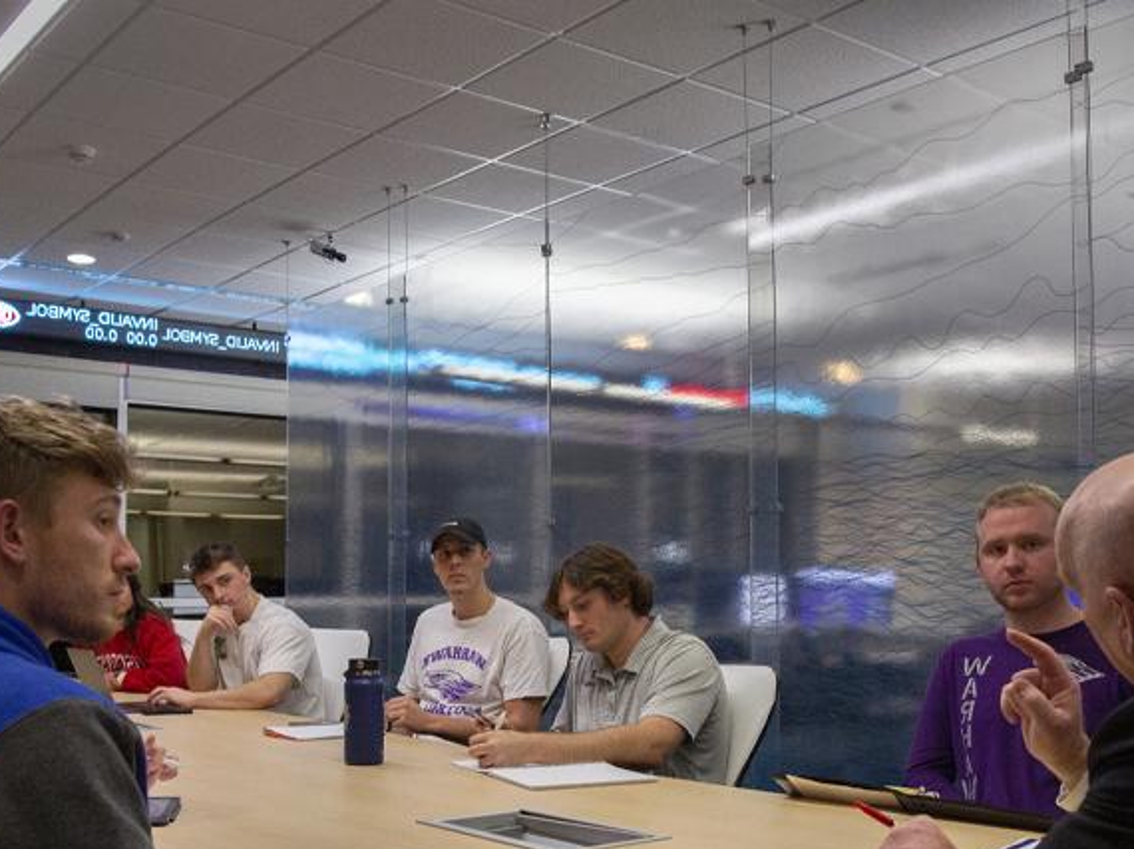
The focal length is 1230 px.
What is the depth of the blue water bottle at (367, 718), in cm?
277.9
